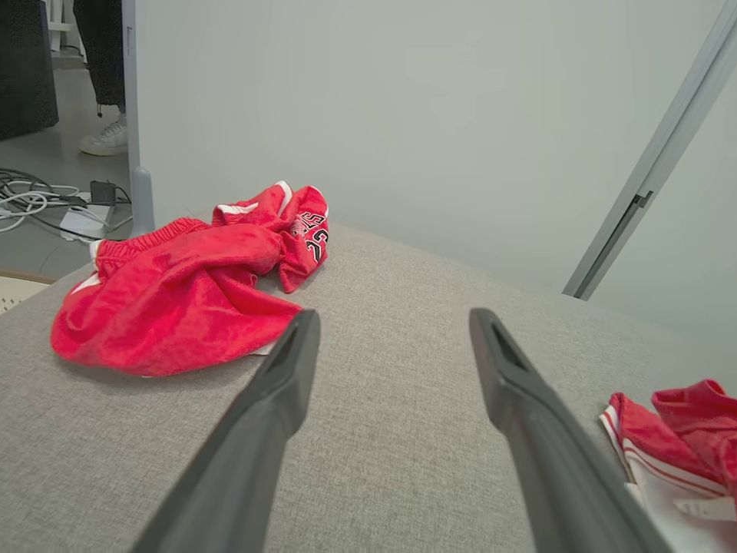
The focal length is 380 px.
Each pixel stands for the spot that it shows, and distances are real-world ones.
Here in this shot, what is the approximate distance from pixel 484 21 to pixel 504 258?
0.44 m

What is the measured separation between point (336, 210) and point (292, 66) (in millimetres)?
281

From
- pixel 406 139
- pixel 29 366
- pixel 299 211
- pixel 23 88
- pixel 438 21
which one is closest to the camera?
pixel 29 366

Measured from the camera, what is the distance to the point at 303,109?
730mm

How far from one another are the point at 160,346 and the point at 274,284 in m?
0.13

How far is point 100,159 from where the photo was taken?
60.04 inches

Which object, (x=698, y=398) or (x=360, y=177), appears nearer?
(x=698, y=398)

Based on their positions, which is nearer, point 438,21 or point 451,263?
point 451,263

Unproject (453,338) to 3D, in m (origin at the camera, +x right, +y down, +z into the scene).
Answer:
(0.077, 0.056, 0.338)

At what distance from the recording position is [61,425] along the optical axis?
0.22 meters

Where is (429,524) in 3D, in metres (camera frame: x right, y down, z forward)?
(0.033, 0.135, 0.205)

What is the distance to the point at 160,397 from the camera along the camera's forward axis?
0.24 meters

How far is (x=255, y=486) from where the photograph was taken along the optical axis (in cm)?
6.5

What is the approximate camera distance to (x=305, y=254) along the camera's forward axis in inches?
13.87

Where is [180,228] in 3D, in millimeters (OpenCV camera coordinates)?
(-172, -44, 361)

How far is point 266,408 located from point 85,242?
1.23 metres

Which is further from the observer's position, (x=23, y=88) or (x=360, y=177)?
(x=23, y=88)

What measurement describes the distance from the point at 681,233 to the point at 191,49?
1.01 metres

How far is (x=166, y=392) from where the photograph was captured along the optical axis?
0.797ft

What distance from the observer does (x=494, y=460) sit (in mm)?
241

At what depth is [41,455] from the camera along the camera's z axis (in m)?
0.20

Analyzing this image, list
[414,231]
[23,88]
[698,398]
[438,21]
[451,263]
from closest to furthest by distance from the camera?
[698,398] → [451,263] → [438,21] → [414,231] → [23,88]

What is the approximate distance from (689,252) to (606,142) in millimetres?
299
